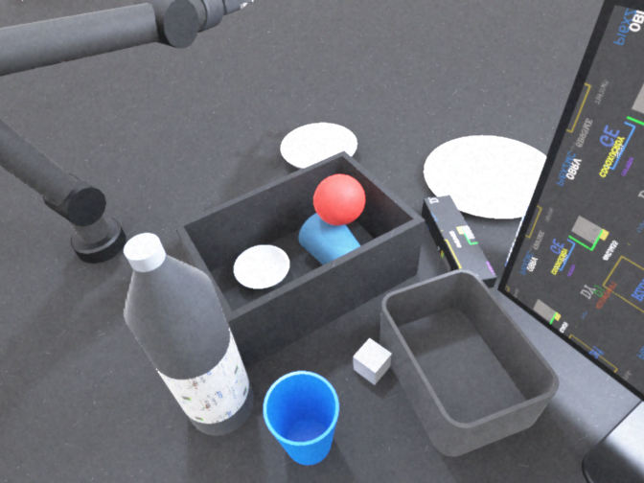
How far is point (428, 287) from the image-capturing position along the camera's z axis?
0.626 m

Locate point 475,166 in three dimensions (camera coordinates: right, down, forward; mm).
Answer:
(290, -143, 899)

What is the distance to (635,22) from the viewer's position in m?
0.348

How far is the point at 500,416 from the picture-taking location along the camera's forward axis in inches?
19.52

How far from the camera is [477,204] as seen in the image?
0.820m

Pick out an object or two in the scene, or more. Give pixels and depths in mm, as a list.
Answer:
- block [372,361]: 601 mm
- bowl [316,144]: 977 mm
- bottle [186,336]: 416 mm

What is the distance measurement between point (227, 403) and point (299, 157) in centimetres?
55.6

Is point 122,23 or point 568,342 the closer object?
point 568,342

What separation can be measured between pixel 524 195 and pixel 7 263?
0.931m

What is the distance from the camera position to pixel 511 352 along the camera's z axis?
1.939ft

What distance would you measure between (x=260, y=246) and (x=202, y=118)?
482mm

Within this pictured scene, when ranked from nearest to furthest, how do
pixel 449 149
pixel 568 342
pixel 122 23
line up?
pixel 568 342, pixel 122 23, pixel 449 149

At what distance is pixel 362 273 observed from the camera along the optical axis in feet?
2.126

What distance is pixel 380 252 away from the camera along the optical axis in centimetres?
63.9

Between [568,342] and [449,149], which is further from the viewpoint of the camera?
[449,149]

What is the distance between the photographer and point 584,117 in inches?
16.28

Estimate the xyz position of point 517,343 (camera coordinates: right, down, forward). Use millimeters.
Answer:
(233, 122, 570)

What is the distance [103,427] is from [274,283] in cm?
30.2
